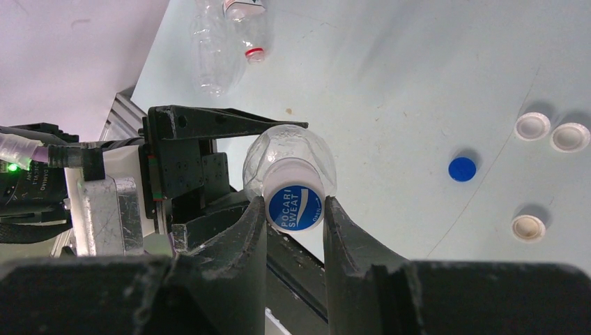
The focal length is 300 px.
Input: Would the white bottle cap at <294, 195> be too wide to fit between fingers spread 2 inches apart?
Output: nope
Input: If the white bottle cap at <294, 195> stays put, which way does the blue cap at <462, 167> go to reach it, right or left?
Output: left
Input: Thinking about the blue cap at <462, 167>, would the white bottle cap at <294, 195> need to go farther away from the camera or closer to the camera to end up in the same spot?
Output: farther
